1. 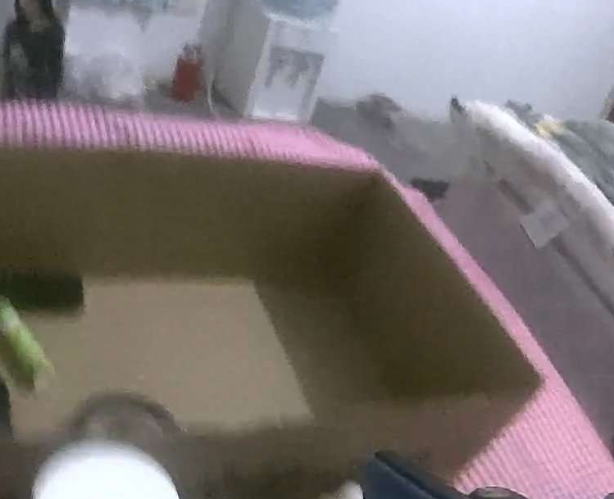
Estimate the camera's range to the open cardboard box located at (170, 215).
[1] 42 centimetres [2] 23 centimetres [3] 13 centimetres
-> [1]
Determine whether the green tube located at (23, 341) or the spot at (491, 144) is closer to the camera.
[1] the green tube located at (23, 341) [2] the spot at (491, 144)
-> [1]
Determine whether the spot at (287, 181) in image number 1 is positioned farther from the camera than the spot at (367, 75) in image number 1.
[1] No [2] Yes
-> [1]
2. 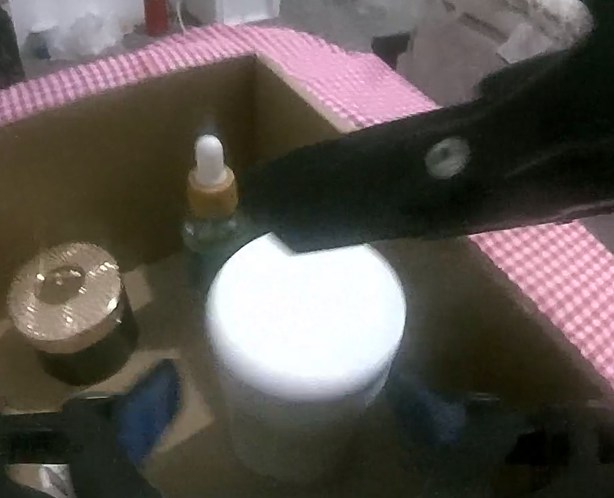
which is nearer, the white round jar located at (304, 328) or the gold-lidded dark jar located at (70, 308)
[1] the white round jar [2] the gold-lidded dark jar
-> [1]
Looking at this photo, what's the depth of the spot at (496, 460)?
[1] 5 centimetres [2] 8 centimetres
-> [2]
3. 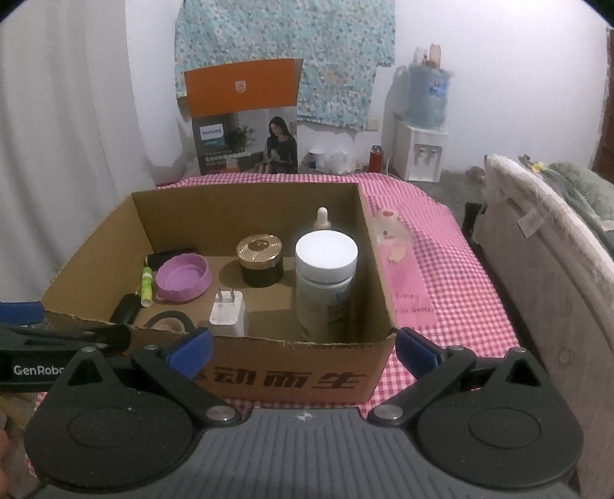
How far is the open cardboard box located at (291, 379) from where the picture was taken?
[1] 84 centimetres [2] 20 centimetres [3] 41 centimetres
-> [2]
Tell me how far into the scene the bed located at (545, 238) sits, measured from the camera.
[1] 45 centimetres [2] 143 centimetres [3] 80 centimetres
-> [1]
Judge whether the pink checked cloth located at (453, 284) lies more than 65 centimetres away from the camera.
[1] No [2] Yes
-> [1]
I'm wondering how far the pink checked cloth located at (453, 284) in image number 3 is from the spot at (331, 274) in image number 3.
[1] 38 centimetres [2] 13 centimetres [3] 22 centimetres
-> [3]
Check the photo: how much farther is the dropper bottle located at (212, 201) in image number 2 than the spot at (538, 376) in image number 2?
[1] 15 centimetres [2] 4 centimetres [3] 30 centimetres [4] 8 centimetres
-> [4]
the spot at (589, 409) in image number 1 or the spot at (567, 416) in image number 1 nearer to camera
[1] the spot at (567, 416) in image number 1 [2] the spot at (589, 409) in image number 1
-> [1]
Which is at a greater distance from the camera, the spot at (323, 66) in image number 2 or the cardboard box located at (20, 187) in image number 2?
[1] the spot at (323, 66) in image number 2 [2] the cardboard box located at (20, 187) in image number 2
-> [1]
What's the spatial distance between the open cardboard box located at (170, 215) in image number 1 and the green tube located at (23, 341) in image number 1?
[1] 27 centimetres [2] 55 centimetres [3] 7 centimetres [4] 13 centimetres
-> [4]
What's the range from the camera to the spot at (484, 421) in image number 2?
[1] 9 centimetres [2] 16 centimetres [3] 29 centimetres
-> [1]
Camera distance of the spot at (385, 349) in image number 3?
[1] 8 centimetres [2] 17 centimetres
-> [2]
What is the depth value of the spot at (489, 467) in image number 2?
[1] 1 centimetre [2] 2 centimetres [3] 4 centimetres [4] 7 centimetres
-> [4]
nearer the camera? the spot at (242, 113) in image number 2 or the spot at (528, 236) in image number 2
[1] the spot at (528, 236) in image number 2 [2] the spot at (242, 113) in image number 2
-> [2]
